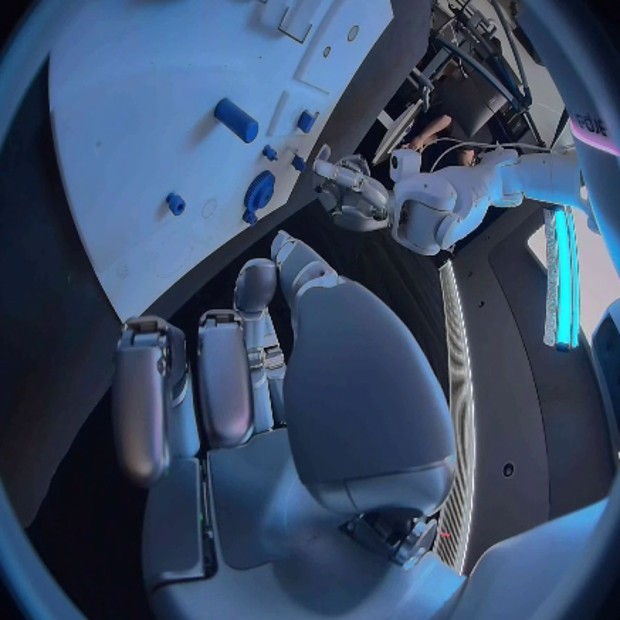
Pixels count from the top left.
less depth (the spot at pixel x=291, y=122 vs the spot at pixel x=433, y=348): spot at pixel x=291, y=122
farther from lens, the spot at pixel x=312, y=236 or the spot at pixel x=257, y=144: spot at pixel x=312, y=236
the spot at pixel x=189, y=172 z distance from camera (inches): 5.2
